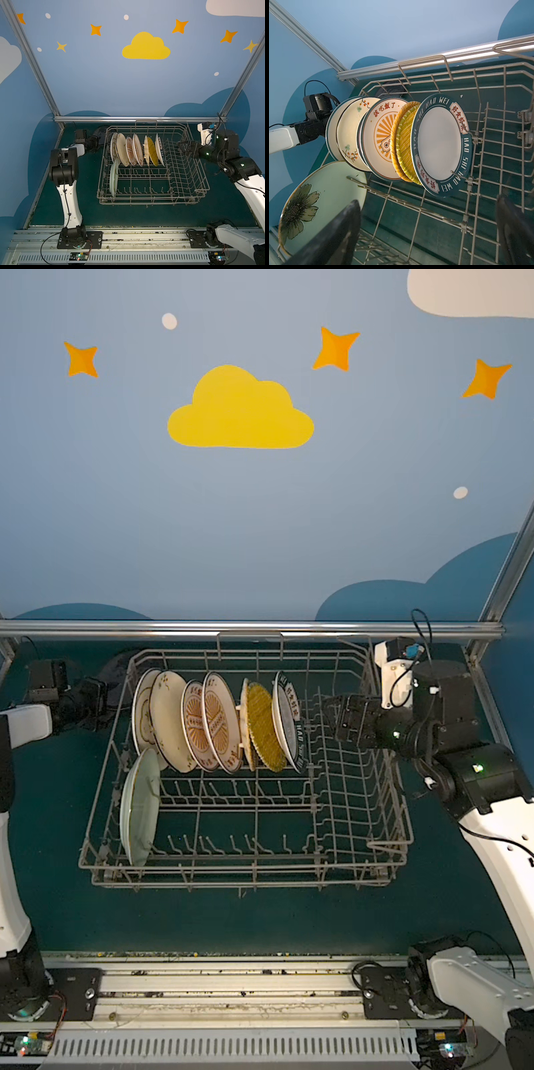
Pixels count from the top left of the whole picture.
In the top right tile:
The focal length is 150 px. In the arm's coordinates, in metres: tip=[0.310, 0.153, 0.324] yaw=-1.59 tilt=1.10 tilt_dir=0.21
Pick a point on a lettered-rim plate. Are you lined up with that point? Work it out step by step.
Lettered-rim plate: at (438, 147)
Where the gripper would land if it went straight down: (479, 219)
Gap right in the image ≈ -0.050 m
Gap up in the image ≈ 0.126 m
Image right, in the arm's axes = (cos(yaw), sin(yaw)) = (cos(-1.59), sin(-1.59)) = (-0.019, -1.000)
Image up, in the arm's axes = (-sin(yaw), cos(yaw)) = (1.000, -0.019)
Move = gap right × image right + gap up × image up = -0.050 × (-0.019, -1.000) + 0.126 × (1.000, -0.019) = (0.127, 0.048) m
Goal = tip + move = (0.310, 0.153) + (0.127, 0.048) = (0.437, 0.201) m
Distance to move = √(0.127² + 0.048²) = 0.136 m
Lined up (within 0.02 m)? 0.136 ≥ 0.02, so no
